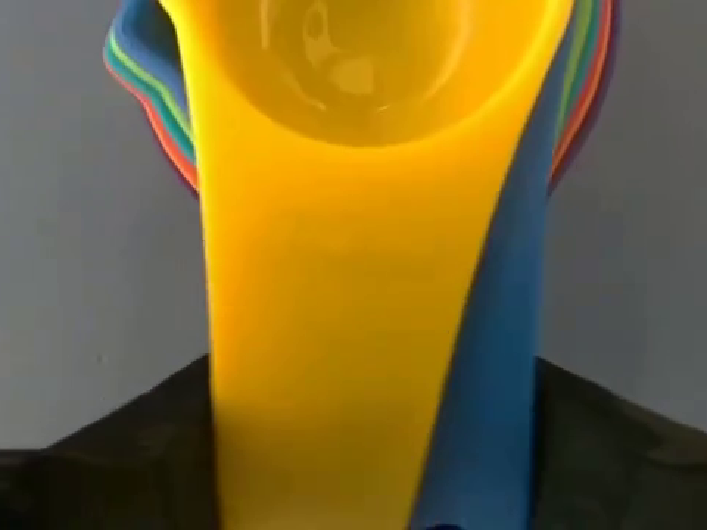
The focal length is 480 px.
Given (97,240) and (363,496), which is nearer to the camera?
(363,496)

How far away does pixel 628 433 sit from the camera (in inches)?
2.53

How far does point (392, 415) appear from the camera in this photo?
76 millimetres

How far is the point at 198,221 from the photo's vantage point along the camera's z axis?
0.456ft

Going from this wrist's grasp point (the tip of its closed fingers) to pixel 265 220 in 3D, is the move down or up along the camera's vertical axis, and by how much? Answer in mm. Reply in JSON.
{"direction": "up", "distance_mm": 27}

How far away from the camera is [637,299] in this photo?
141 millimetres

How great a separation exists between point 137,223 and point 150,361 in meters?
0.043

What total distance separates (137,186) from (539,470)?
4.95 inches

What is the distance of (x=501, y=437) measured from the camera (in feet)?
0.262

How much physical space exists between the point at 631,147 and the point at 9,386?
20.0 cm

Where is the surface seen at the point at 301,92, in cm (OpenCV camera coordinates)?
(-0.8, -2.6, 7.2)

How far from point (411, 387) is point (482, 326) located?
0.015 meters

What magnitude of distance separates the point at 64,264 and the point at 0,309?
0.086 ft

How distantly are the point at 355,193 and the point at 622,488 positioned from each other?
0.051m

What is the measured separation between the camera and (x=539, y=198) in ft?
0.253

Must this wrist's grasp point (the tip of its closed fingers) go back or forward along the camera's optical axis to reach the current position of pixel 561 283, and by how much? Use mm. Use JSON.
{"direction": "forward", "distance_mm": 31}

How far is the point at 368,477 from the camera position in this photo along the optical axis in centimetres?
7.9

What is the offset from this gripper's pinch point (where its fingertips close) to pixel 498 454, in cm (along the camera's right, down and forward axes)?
(2.2, 1.1, -2.9)

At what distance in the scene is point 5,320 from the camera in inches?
5.57

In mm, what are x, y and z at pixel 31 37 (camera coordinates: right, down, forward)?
(-96, -68, 135)

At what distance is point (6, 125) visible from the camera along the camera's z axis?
137mm

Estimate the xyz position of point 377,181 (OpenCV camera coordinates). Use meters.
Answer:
(0.003, -0.012, 0.068)

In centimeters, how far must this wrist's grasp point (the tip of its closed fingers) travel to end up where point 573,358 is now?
7.0

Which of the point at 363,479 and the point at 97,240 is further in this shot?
the point at 97,240
